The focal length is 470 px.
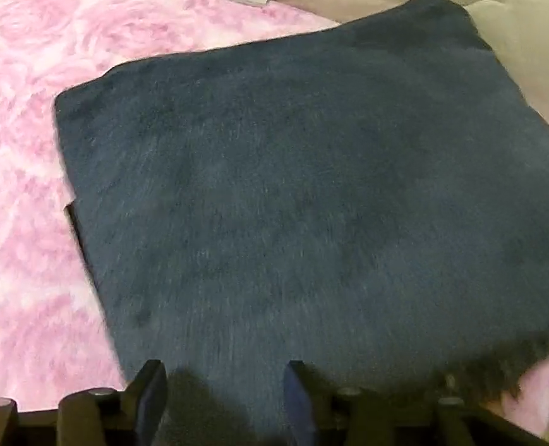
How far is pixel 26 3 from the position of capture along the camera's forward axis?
1.333 ft

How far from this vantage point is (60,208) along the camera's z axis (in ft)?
1.024

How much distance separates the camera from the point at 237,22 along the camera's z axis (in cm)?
41.6

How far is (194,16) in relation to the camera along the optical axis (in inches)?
16.37

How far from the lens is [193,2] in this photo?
1.399ft

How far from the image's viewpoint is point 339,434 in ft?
0.312

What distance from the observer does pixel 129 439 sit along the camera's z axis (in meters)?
0.092
